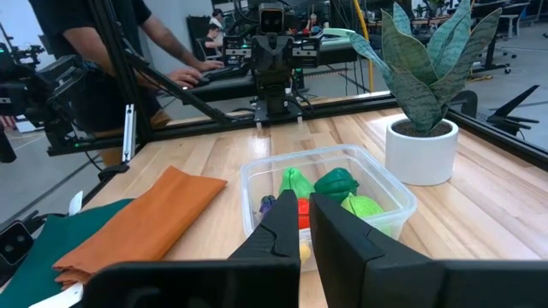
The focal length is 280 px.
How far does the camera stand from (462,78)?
13.22 inches

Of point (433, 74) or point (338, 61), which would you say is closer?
point (433, 74)

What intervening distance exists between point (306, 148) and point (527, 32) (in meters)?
6.863

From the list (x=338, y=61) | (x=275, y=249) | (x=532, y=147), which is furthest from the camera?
(x=338, y=61)

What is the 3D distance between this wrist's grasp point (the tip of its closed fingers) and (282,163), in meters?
0.272

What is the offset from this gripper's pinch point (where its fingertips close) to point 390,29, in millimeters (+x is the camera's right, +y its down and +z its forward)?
(121, -162, 200)

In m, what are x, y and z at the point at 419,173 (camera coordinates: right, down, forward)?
(0.208, 0.023, 0.392)

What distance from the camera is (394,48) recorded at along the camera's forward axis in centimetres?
32.3

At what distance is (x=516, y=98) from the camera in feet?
3.097

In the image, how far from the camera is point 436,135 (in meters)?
0.393

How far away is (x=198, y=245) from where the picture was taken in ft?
1.150

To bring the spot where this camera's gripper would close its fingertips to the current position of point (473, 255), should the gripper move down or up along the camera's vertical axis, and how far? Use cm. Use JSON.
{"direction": "down", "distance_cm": 8.0}

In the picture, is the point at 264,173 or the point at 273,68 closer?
the point at 264,173

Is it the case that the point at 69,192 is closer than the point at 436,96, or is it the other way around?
the point at 436,96

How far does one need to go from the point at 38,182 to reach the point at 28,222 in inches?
107.55

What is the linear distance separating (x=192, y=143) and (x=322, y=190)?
0.436 m

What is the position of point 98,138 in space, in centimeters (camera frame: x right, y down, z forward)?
(-49.3, -5.4, 78.5)

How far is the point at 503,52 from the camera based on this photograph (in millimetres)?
4580

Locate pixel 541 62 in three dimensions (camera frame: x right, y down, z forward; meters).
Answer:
(3.913, -1.387, 4.017)

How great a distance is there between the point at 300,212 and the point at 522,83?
458.3 centimetres

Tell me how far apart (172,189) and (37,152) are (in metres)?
3.825

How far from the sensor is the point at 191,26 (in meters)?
4.625

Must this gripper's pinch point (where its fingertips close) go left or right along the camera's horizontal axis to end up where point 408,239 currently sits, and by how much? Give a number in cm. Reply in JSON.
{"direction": "right", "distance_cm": 14.2}

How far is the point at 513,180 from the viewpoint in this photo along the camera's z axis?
381mm

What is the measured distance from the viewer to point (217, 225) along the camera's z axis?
382 millimetres

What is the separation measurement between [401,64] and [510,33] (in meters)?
6.335

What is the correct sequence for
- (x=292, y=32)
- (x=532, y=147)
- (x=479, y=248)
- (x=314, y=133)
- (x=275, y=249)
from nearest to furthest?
(x=275, y=249) → (x=479, y=248) → (x=532, y=147) → (x=292, y=32) → (x=314, y=133)
